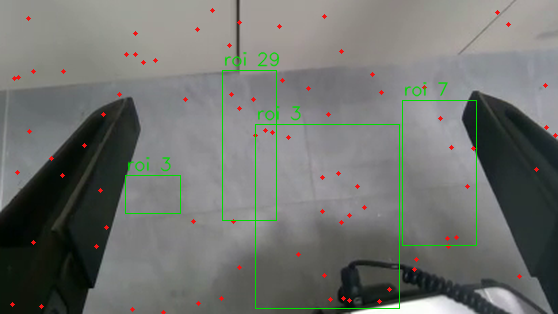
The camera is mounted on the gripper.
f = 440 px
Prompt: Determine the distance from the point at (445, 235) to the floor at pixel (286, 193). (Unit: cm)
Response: They're about 30.5 centimeters apart.

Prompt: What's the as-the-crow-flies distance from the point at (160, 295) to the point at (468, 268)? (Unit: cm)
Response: I get 54.8 centimeters.

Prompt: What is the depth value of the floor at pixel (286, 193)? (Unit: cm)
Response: About 80.1 centimeters from the camera.

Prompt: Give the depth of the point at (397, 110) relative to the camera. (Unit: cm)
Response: The depth is 87.0 centimeters.

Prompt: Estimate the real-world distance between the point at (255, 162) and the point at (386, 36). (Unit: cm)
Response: Best guess: 31.9 centimeters.

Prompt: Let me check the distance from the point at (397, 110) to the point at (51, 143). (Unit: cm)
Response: The distance is about 65.3 centimeters.

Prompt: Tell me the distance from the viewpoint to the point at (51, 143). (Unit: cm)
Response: The camera is 77.1 centimeters from the point at (51, 143).

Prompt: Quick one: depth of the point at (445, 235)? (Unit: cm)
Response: The camera is 82.5 centimeters from the point at (445, 235).

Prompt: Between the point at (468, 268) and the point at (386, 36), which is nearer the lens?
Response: That would be the point at (386, 36).

